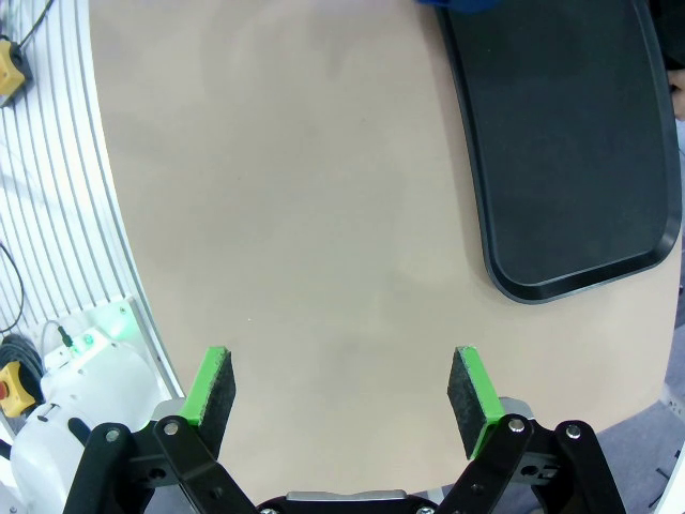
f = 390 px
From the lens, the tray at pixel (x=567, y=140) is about 307 millimeters away.
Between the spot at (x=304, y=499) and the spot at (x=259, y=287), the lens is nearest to the spot at (x=304, y=499).
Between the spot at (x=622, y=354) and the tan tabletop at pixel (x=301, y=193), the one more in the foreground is the tan tabletop at pixel (x=301, y=193).
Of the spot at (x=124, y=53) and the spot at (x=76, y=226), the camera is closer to the spot at (x=124, y=53).
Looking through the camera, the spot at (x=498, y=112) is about 300 millimeters away.
